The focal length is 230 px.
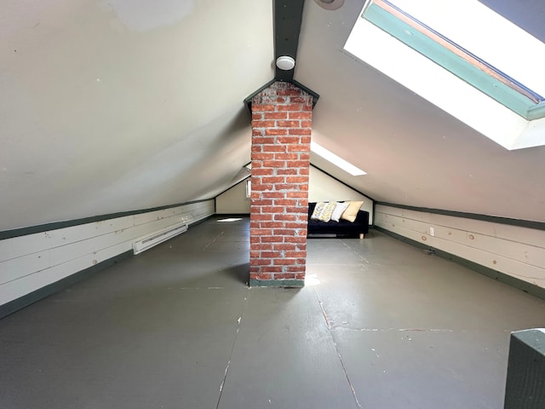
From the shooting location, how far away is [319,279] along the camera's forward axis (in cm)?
250

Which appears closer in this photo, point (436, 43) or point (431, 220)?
point (436, 43)

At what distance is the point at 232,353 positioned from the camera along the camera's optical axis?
4.50ft

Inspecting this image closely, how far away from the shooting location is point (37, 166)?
1.27 metres

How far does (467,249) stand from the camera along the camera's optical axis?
2918 mm

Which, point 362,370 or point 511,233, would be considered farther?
point 511,233

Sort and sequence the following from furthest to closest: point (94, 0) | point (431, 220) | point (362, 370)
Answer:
point (431, 220)
point (362, 370)
point (94, 0)

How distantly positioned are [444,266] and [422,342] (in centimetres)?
193

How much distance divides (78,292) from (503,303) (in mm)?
3865

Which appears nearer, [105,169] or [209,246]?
[105,169]

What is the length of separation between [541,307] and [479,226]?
3.44 feet

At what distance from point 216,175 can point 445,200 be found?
3.95 metres

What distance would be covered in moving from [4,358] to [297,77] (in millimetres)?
2868

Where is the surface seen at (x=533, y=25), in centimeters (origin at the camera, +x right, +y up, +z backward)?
(108, 74, -93)

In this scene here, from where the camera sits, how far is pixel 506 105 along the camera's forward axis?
4.67 ft

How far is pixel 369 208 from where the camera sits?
6.00 meters

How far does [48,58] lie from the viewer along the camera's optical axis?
85cm

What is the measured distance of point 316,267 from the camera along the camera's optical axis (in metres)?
2.92

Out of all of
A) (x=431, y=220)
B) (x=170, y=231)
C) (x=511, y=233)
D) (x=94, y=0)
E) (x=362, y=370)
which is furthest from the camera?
(x=170, y=231)

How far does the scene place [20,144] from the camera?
1066mm

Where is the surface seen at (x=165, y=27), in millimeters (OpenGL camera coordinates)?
(-509, 842, -1081)

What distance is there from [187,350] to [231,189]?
7.14 metres

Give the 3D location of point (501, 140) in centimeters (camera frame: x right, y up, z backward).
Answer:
(148, 42, -147)
